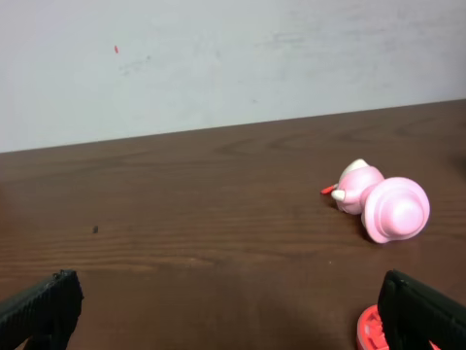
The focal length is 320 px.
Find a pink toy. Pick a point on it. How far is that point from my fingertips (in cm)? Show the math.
Where the fingertips would meet: pixel (221, 287), depth ≈ 9.5 cm
Pink toy: pixel (391, 202), depth ≈ 29.3 cm
Forward = object depth − fingertip depth = 29.3 − 9.5 = 19.8 cm
Right of the fingertips ≈ 15.7 cm
Down from the fingertips ≈ -0.9 cm
Total distance = √(forward² + right² + down²) = √(19.8² + 15.7² + (-0.9)²) = 25.3 cm
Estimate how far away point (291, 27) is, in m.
0.519
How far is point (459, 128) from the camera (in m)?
0.492
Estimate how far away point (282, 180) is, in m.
0.437
